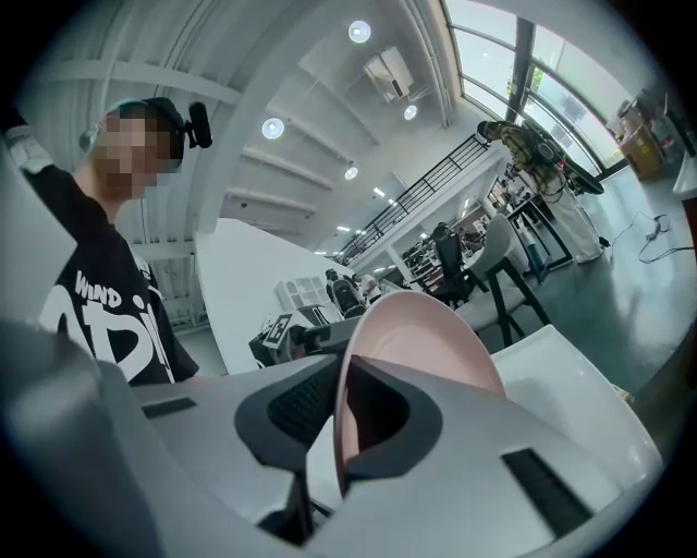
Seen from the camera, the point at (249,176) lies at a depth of 4.1 m.
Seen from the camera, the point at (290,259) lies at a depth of 3.4 m.
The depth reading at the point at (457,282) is 1.5 m.
